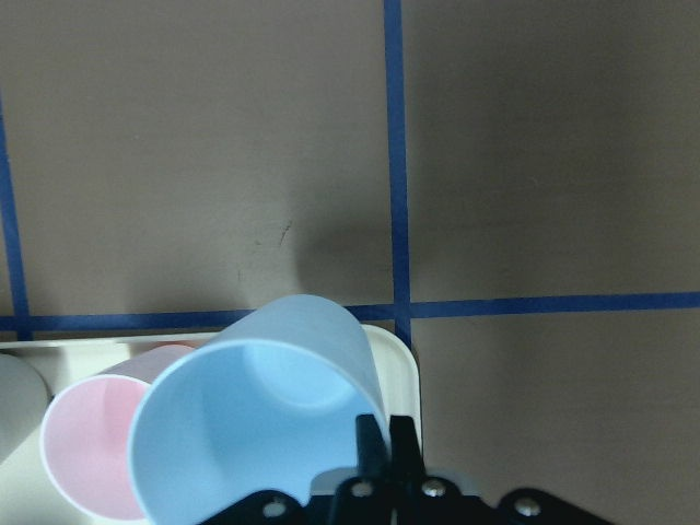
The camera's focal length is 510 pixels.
### From this vantage point, how far off is the spot at pixel <152, 256>, in cm? Leave out the unit.
31.1

### From this vantage point, how far off is the spot at pixel <148, 470>, in cm? Leave out the unit.
16.5

### From this vantage point, how far off is the spot at pixel <196, 69>, in cm? Leave out the unit.
29.4

### From this vantage point, how far off is the spot at pixel <152, 420>, in cm? Leave out the unit.
16.8

### From this vantage point, how far off is the spot at pixel <159, 208>, in cm? Leave out the unit.
30.6

### From this vantage point, how far off is the spot at pixel <10, 450>, in cm? Leave out the unit.
28.1

### What is the distance between the camera and the spot at pixel <522, 194>, in cm? Leave out the unit.
29.9

